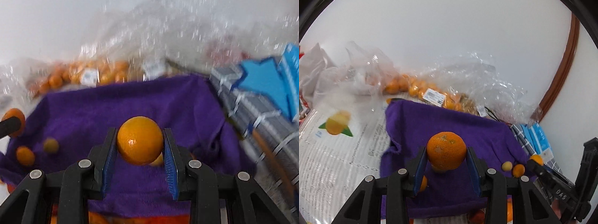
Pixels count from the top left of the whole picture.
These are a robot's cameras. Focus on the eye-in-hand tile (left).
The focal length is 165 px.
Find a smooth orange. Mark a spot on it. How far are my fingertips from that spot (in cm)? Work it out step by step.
Where the fingertips would meet: pixel (141, 136), depth ≈ 12.9 cm
Smooth orange: pixel (139, 140), depth ≈ 10.1 cm
Forward = object depth - fingertip depth = 10.1 - 12.9 = -2.8 cm
Right of the fingertips ≈ -0.1 cm
Down from the fingertips ≈ -0.5 cm
Distance = √(forward² + right² + down²) = √((-2.8)² + (-0.1)² + (-0.5)²) = 2.8 cm
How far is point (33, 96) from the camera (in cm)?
36.7
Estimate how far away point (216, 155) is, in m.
0.160
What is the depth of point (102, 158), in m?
0.082
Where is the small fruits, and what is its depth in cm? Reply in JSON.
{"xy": [25, 155], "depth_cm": 19.8}
